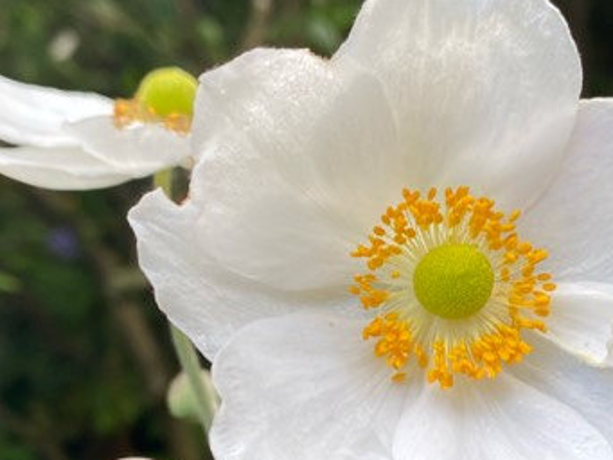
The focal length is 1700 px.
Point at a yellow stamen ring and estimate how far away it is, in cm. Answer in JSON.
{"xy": [450, 286], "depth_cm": 19.9}
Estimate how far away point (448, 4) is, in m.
0.187
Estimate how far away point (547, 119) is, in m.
0.191
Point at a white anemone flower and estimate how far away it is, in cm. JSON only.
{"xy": [448, 277], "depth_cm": 19.8}
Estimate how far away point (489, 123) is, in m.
0.192
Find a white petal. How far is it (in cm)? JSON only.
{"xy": [471, 74], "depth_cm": 19.0}
